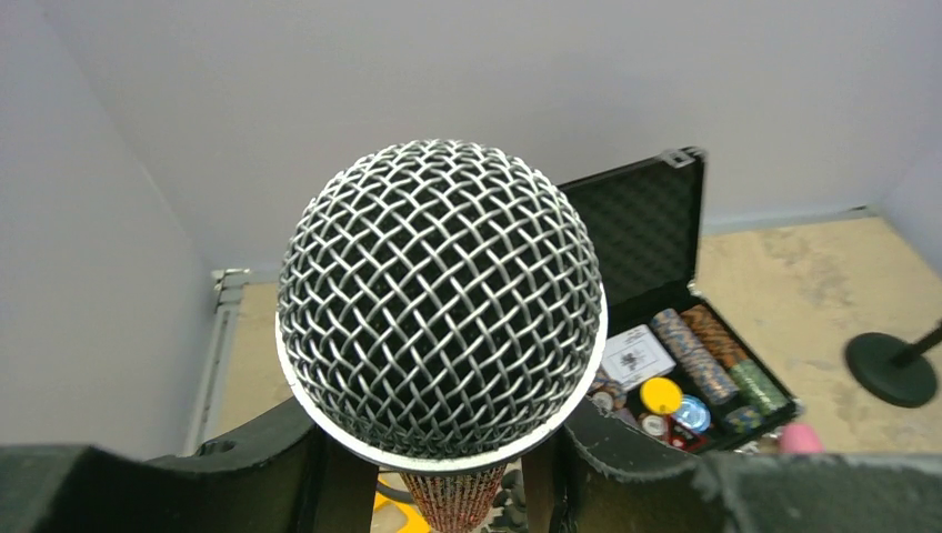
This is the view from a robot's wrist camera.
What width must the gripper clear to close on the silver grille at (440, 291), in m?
0.052 m

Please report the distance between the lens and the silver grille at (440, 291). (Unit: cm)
6.7 cm

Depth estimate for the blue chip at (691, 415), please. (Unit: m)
0.592 m

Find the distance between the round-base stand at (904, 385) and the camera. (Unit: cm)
62.6 cm

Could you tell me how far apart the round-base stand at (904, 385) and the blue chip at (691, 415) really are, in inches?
11.9 in

